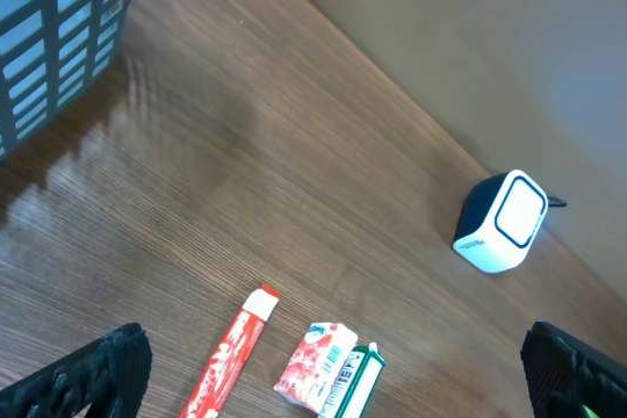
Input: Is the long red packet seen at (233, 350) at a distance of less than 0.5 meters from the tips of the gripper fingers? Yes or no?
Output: Yes
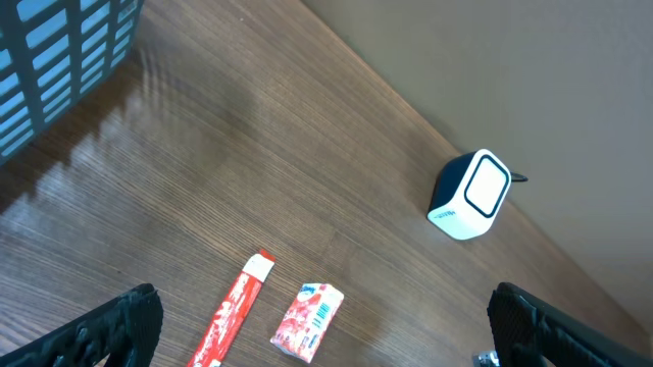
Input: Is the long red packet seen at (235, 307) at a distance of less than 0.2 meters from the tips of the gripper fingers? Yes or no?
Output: No
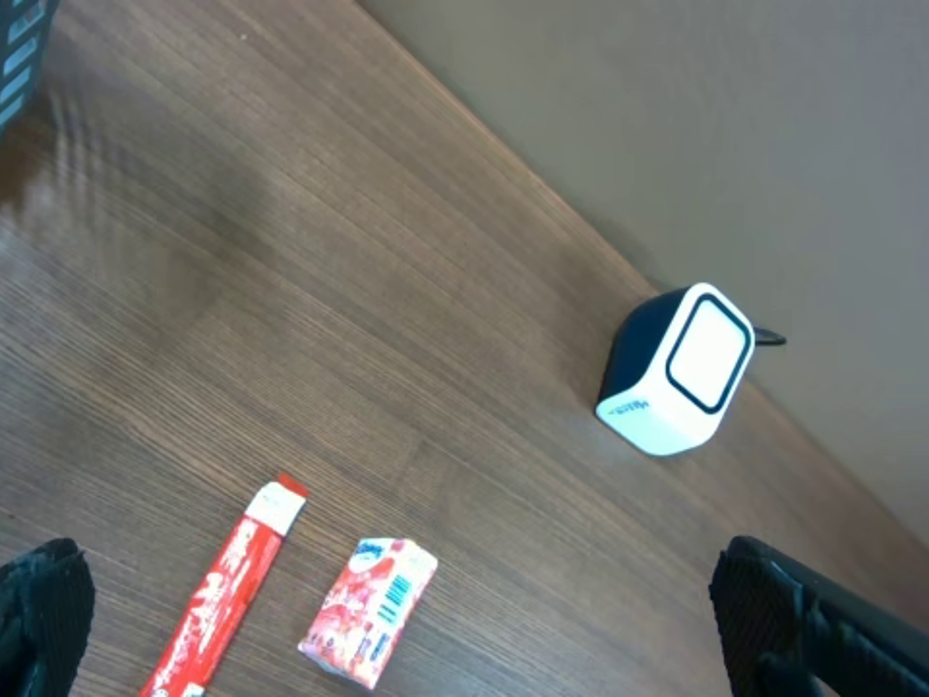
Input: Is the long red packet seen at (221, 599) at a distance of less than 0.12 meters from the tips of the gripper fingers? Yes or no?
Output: No
